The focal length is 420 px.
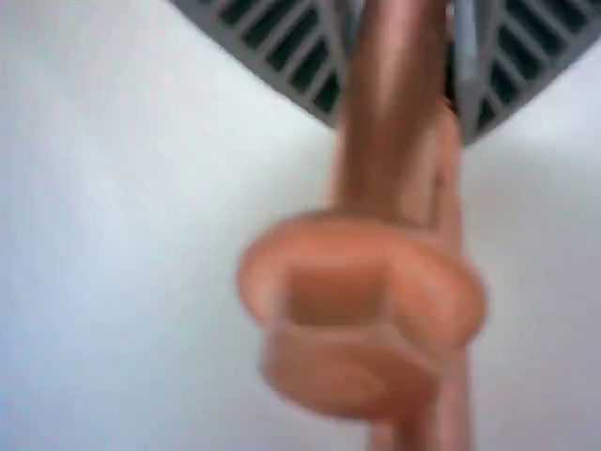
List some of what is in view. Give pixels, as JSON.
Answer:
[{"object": "copper bolt", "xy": [366, 301]}]

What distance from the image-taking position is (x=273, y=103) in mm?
120
